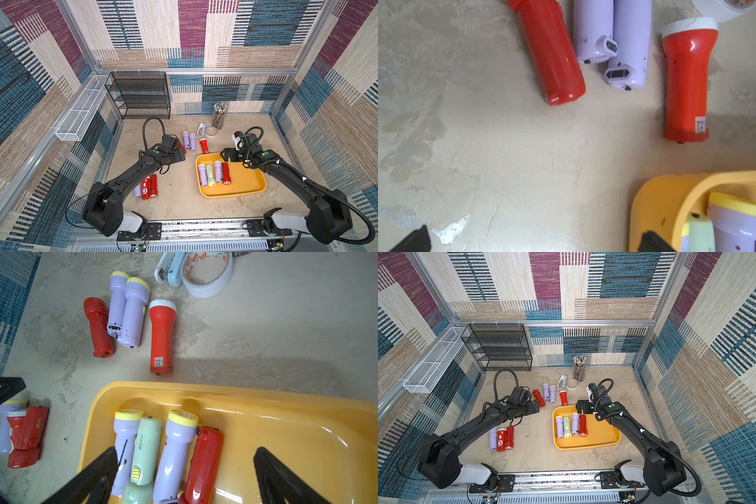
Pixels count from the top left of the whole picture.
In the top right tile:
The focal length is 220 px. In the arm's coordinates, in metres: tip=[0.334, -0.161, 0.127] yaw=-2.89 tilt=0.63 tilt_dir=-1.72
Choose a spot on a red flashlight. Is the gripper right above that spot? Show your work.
Red flashlight: pixel (541, 27)
Where the gripper would land: (505, 191)
Gap right in the picture ≈ 0.025 m
Gap up in the picture ≈ 0.132 m
Picture right, in the arm's axes = (cos(yaw), sin(yaw)) = (cos(-2.89), sin(-2.89)) = (-0.969, -0.249)
Picture up, in the arm's axes = (-sin(yaw), cos(yaw)) = (0.249, -0.969)
Move = gap right × picture right + gap up × picture up = 0.025 × (-0.969, -0.249) + 0.132 × (0.249, -0.969) = (0.009, -0.134) m
Goal = tip + move = (0.334, -0.161) + (0.009, -0.134) = (0.343, -0.295) m
Distance to move = √(0.009² + (-0.134)²) = 0.134 m
Lined up (within 0.02 m)? 0.134 ≥ 0.02, so no
